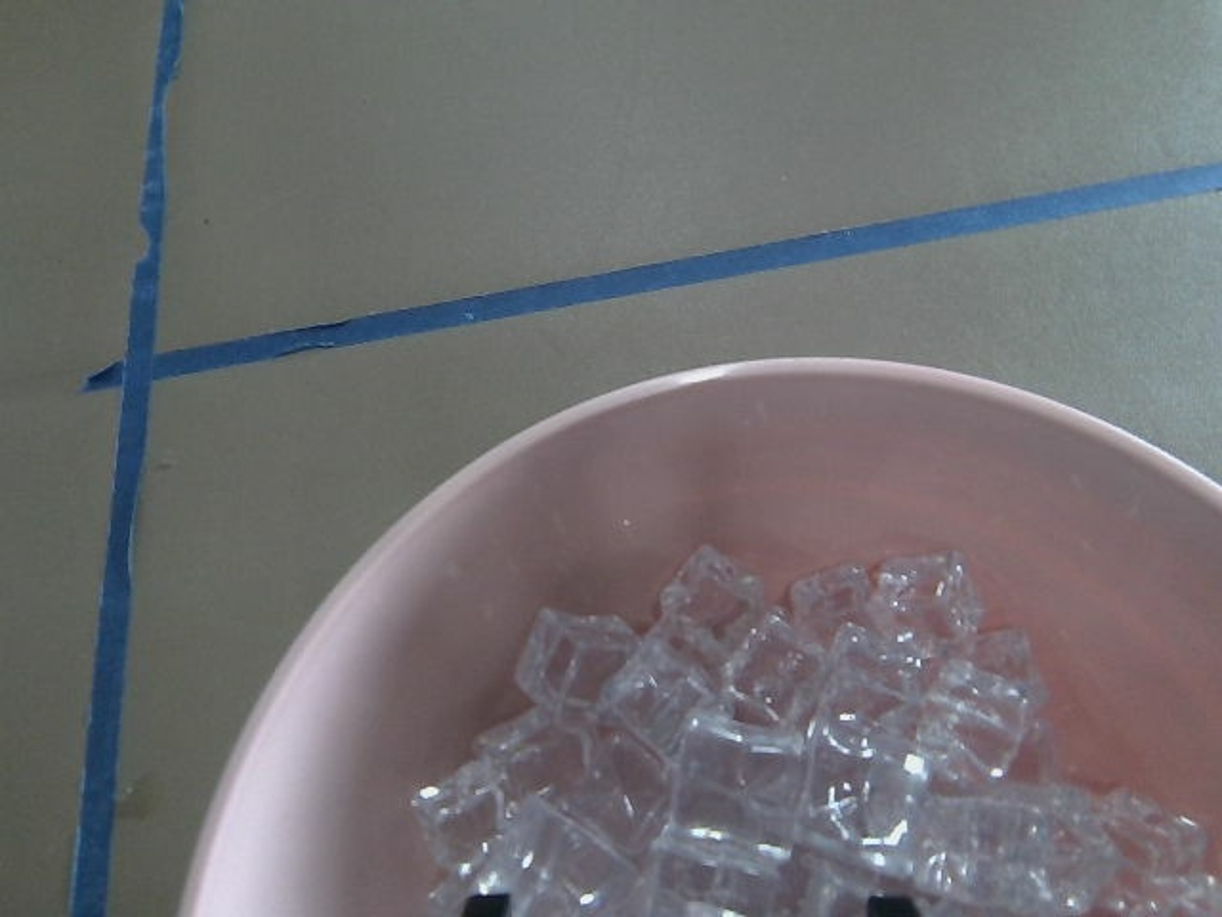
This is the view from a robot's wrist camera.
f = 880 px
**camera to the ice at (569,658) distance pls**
roughly 0.205 m

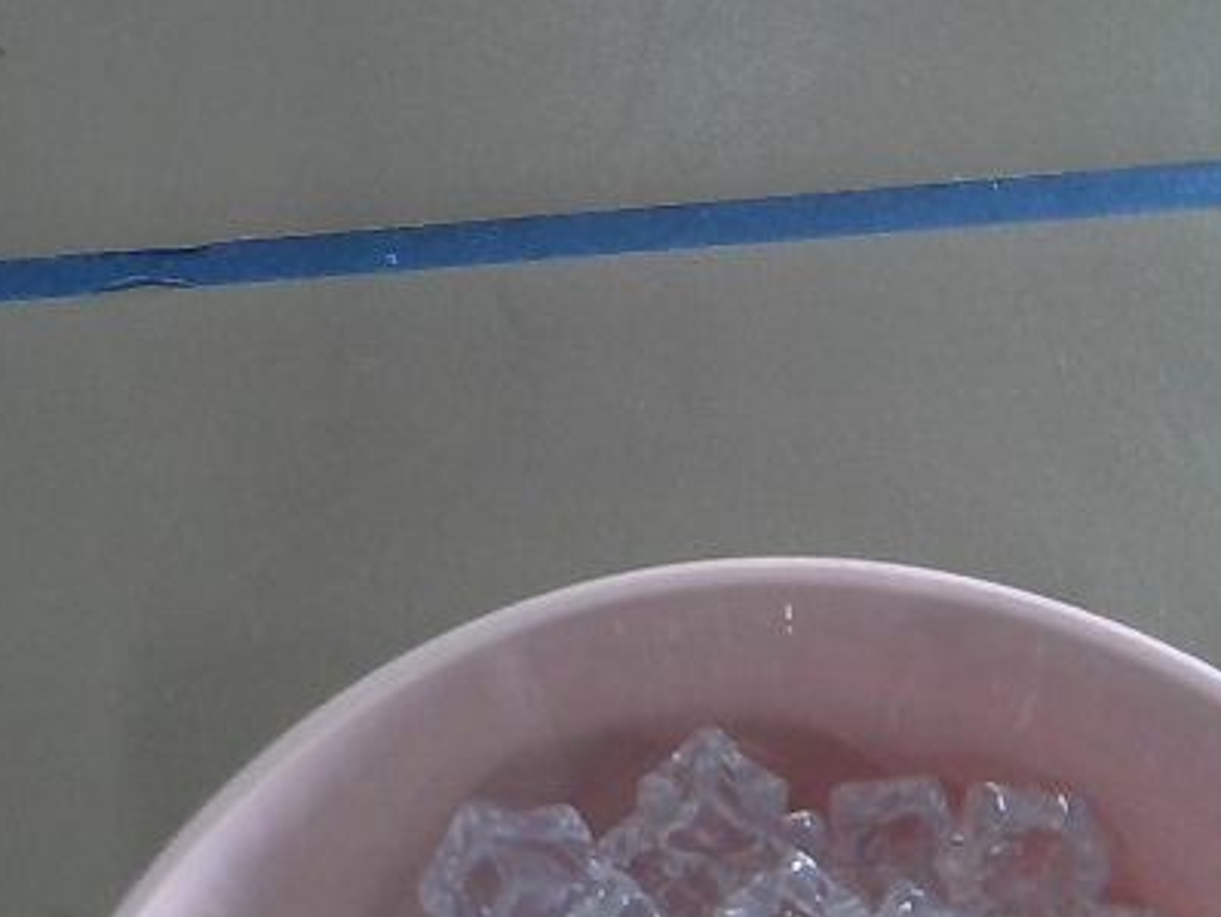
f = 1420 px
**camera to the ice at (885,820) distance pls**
roughly 0.226 m

